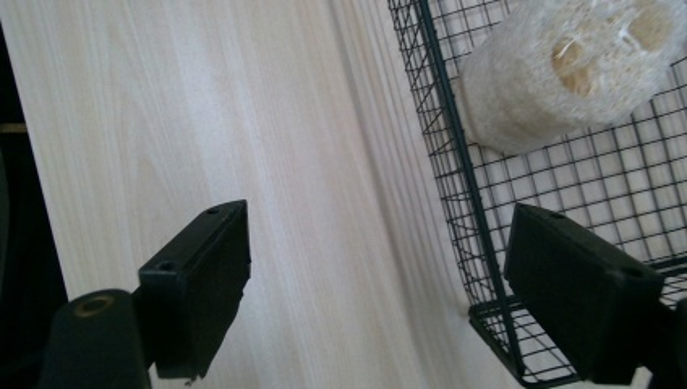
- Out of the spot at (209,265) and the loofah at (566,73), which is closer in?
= spot at (209,265)
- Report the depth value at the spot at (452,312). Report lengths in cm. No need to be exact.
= 21
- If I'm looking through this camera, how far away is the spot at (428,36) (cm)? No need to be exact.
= 13
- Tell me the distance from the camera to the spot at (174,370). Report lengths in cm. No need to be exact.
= 7
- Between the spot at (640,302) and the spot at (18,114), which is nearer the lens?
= spot at (640,302)
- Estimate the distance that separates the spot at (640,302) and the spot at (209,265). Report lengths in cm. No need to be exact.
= 8
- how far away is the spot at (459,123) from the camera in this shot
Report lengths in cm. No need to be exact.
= 13
